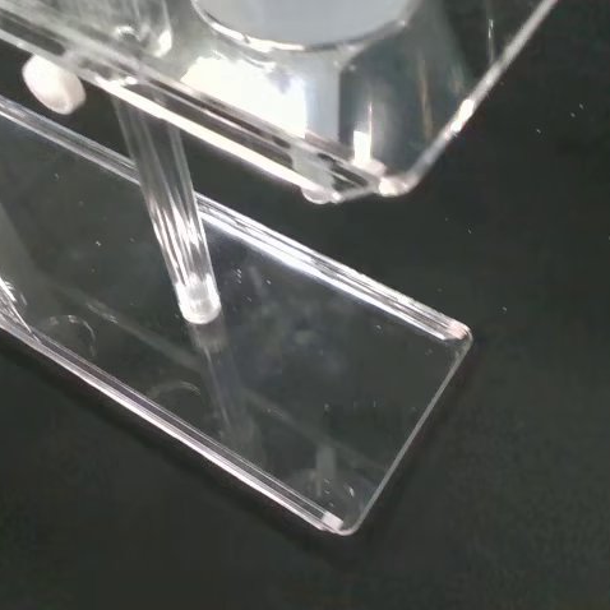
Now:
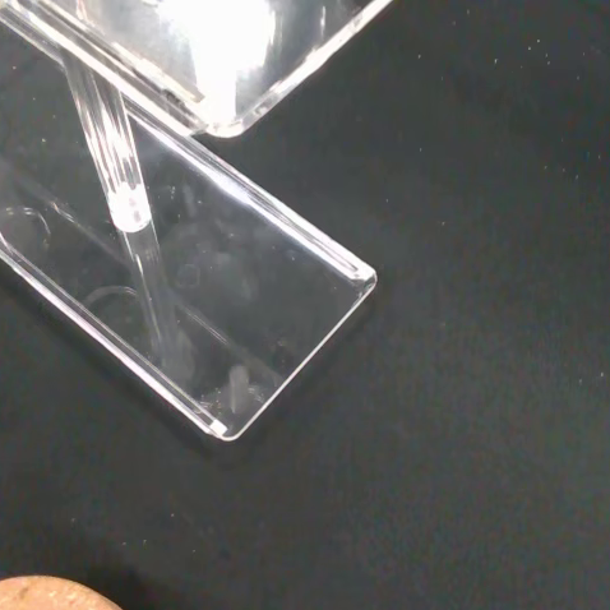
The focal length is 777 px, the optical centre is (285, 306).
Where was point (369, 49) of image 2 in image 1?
hidden
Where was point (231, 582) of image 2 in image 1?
out of view
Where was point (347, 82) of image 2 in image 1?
hidden
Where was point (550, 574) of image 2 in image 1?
out of view
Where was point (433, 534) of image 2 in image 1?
out of view
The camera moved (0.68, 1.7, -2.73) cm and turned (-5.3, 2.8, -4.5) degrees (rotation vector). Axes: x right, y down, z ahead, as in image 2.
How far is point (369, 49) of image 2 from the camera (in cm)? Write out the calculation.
Match in image 1: hidden, so can't triangulate
Estimated depth ≈ 38.6 cm
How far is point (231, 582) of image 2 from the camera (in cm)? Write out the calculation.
Match in image 1: out of view, so can't triangulate
Estimated depth ≈ 27.4 cm
